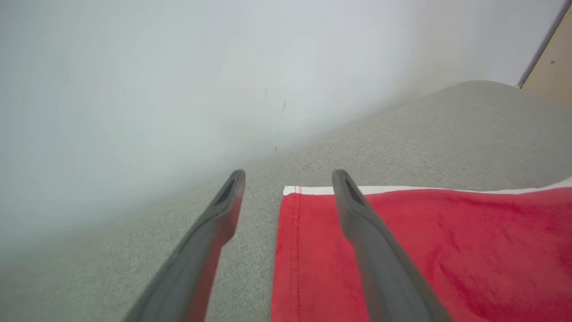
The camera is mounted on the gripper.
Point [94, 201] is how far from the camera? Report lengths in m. 0.340 meters
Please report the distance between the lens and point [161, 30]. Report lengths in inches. 10.2 inches
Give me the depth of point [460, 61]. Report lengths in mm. 556 millimeters
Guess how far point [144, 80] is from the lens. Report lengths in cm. 28.0 centimeters
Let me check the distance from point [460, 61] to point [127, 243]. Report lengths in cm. 79.7 centimeters
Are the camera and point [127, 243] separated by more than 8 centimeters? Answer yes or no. Yes
